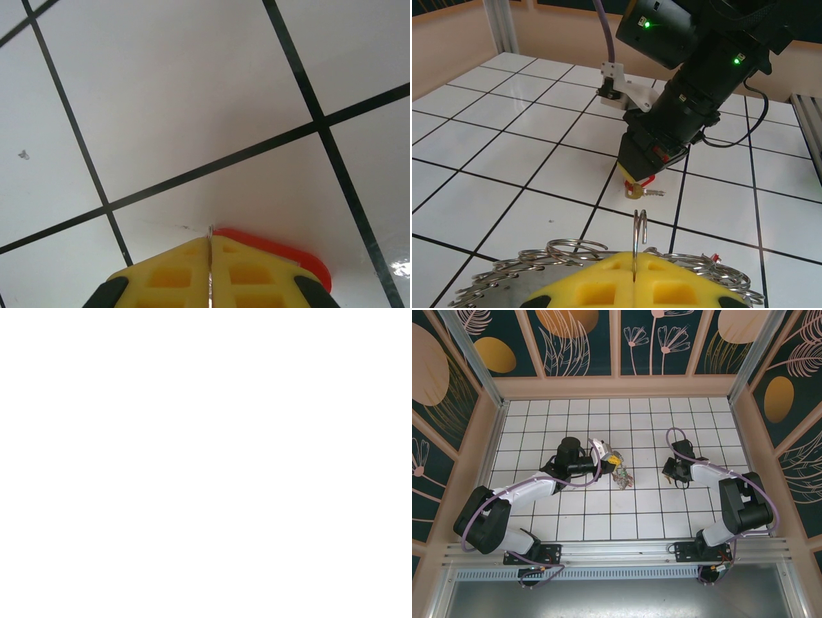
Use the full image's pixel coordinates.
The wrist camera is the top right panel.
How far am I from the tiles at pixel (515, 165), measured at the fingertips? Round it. about 34 cm
